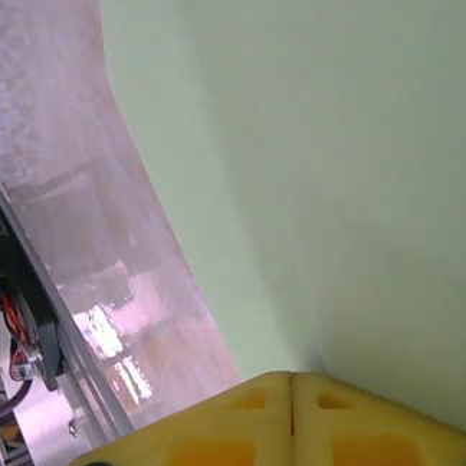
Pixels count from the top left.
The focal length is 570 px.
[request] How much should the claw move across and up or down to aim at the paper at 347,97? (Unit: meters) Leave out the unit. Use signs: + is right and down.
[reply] 0.007, -0.052
